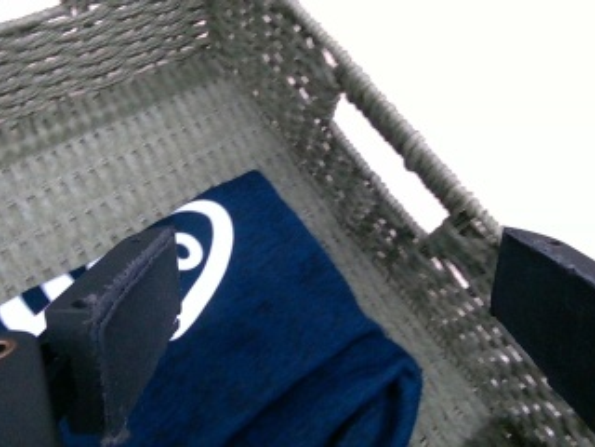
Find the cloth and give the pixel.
279,345
